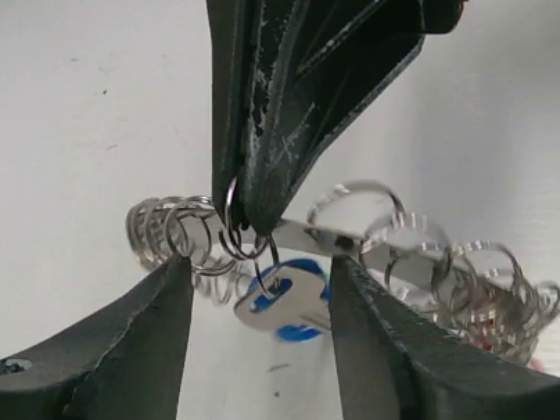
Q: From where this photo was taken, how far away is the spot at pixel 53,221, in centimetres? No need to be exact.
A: It's roughly 48 centimetres from the lens.
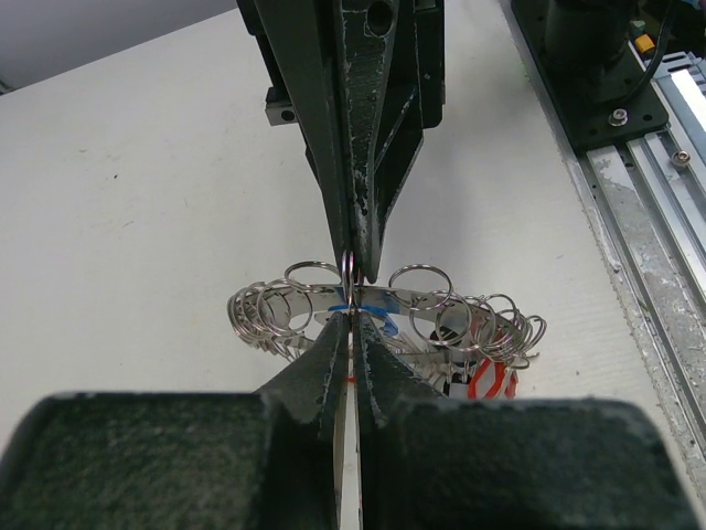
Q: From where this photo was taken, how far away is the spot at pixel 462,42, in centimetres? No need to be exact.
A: It's roughly 42 centimetres from the lens.
